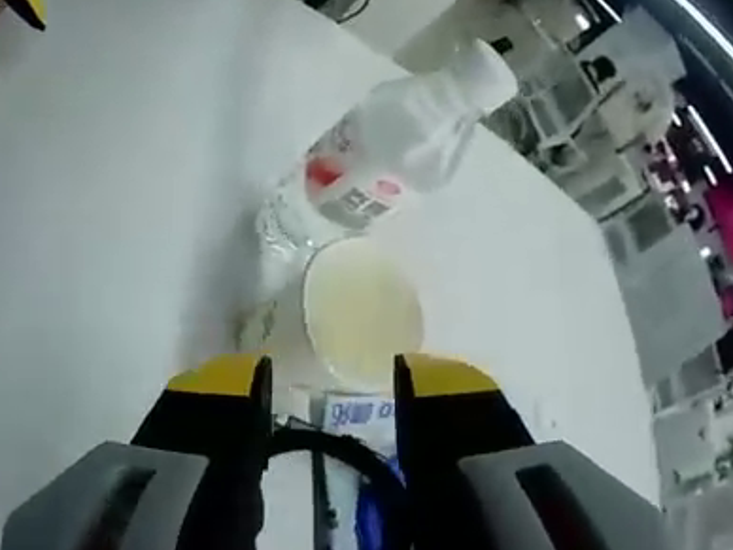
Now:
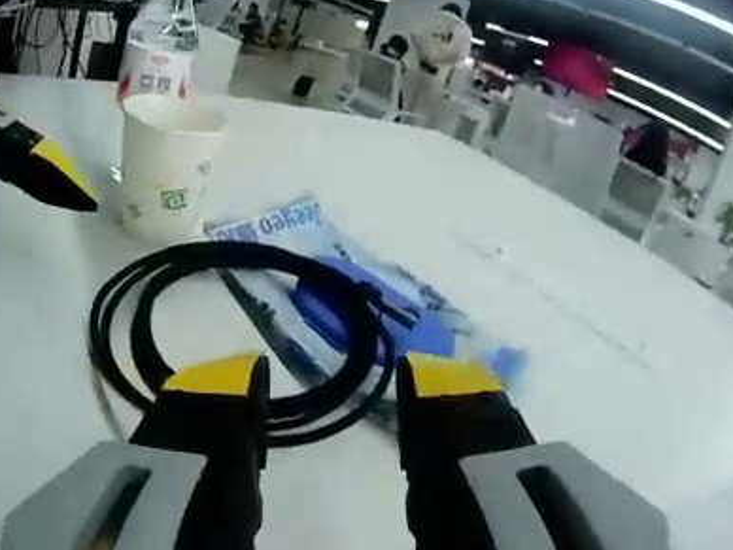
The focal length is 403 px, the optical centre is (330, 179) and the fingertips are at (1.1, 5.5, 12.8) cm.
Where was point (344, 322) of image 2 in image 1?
[384, 545]
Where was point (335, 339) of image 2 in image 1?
out of view
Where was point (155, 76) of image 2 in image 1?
[370, 199]
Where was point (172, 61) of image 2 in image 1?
[402, 194]
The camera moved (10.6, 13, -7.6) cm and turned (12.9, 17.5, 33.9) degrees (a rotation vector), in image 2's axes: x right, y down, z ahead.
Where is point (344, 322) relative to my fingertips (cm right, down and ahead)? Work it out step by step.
Same point in image 1: (384, 545)
Lens distortion: too large to triangulate
Depth by eye ≈ 21.1 cm
Right of the camera ≈ 0.8 cm
Down from the camera ≈ 7.9 cm
From the fingertips = (right, down, depth) - fingertips = (0.8, 7.9, 21.1) - (1.1, 5.5, 12.8) = (-0.3, 2.4, 8.3) cm
Between the fingers? no
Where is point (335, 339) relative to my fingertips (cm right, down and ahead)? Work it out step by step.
Same point in image 1: out of view, so can't triangulate
Depth by eye ≈ 20.2 cm
Right of the camera ≈ 0.3 cm
Down from the camera ≈ 8.5 cm
From the fingertips = (right, down, depth) - fingertips = (0.3, 8.5, 20.2) - (1.1, 5.5, 12.8) = (-0.8, 3.0, 7.4) cm
Between the fingers? no
